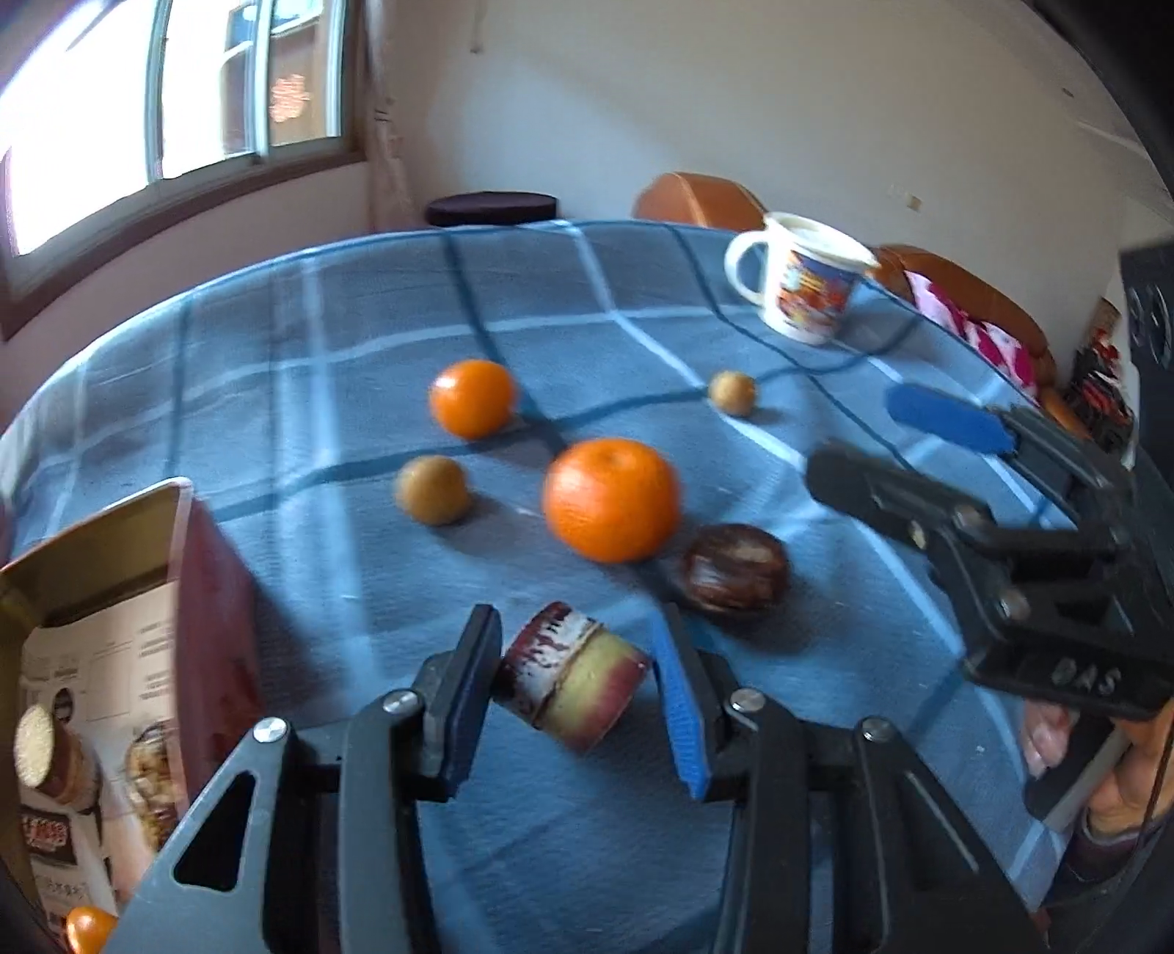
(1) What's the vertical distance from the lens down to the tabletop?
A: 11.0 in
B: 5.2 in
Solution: B: 5.2 in
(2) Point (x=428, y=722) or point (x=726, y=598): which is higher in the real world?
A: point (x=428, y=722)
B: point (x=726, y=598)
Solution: A: point (x=428, y=722)
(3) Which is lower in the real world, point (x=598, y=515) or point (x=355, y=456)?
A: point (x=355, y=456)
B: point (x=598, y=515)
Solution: A: point (x=355, y=456)
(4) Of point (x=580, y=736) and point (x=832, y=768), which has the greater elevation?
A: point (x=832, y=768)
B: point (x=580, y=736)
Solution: A: point (x=832, y=768)
